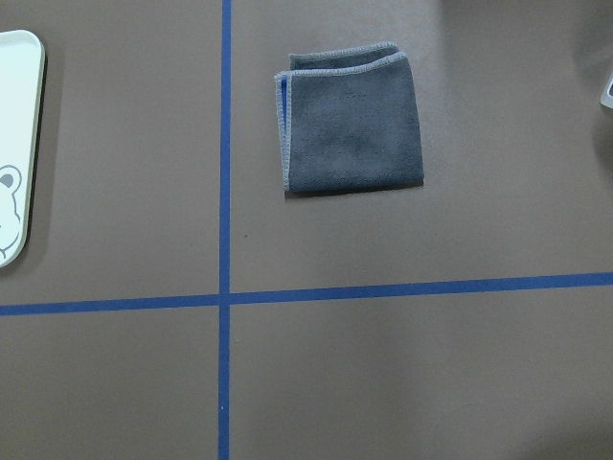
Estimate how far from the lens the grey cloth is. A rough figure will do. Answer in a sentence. The grey cloth sits about 40cm away.
